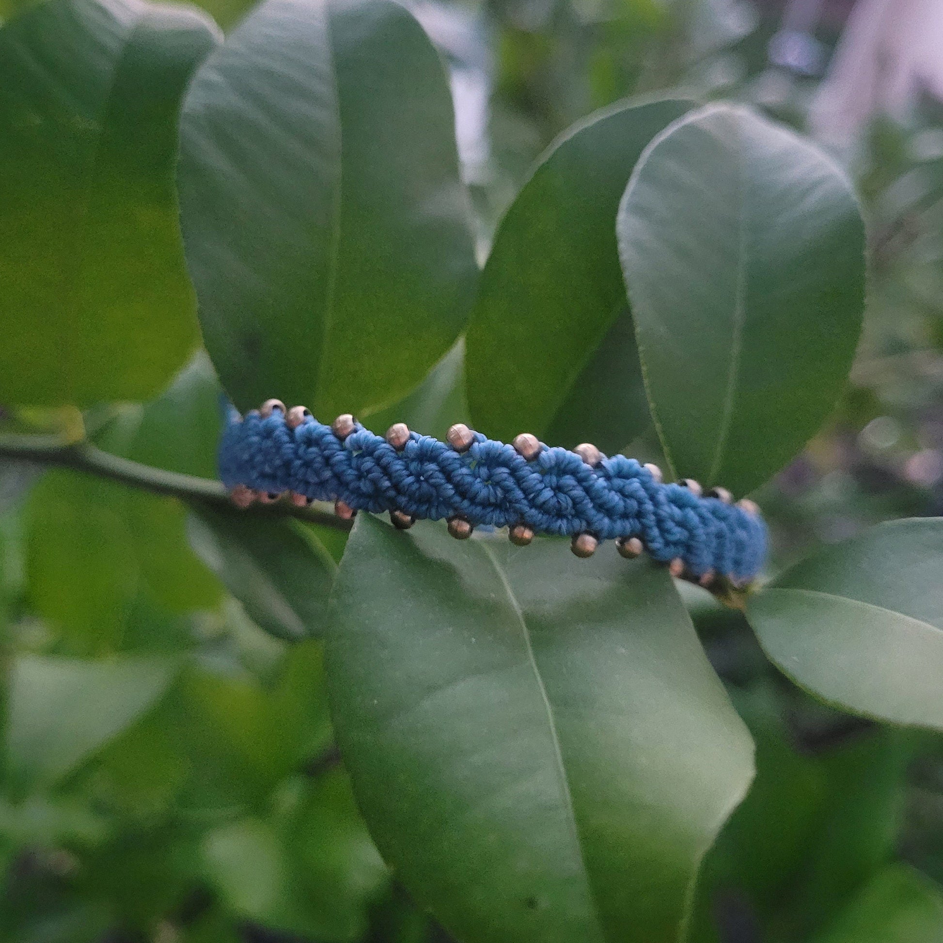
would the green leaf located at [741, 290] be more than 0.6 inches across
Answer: yes
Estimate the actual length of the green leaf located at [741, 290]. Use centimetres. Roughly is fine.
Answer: about 5 centimetres
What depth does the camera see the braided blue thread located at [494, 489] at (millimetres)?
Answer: about 135 millimetres
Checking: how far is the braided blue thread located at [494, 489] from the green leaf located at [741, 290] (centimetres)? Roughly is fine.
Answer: about 4 centimetres
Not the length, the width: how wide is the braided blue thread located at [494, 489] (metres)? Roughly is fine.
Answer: about 0.01 metres
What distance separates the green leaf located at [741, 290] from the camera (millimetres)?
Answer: about 146 millimetres
